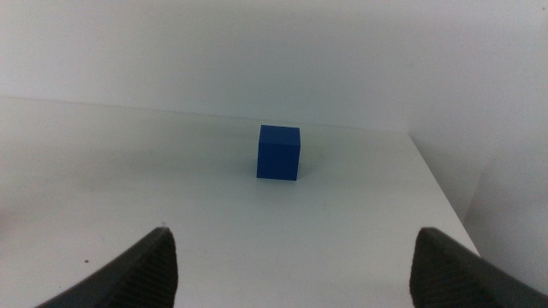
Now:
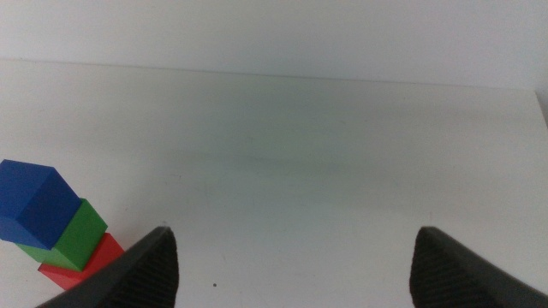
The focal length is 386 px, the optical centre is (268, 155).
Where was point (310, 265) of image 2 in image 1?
[198, 244]
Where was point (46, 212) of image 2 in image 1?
out of view
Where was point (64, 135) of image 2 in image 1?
out of view
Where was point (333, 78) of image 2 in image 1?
[234, 117]
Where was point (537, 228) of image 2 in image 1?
[414, 217]
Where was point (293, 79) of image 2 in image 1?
[196, 117]
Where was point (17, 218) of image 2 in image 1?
out of view
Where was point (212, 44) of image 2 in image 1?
[119, 77]
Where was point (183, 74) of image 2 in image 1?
[84, 107]
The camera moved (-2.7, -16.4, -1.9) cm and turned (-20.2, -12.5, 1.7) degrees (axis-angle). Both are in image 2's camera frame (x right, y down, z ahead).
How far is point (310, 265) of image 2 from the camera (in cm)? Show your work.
Match in image 1: (198, 244)
Lens distortion: small
Without the rotation = (198, 244) rotated by (20.2, 12.5, -1.7) degrees = (285, 106)
Disparity in y = 106 - 265 = -159 px
Pixels from centre = 106 - 155 = -49 px
Depth = (focal length · move down - pixels from centre · move ahead) / disparity = (386 · (-16.4) - (-49) · (-1.9)) / (-159) = (-6330.4 - 93.1) / (-159) = -6423.5 / (-159) = 40.4 cm
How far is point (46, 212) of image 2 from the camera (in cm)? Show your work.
Match in image 1: out of view, so can't triangulate
Estimated depth ≈ 31.3 cm
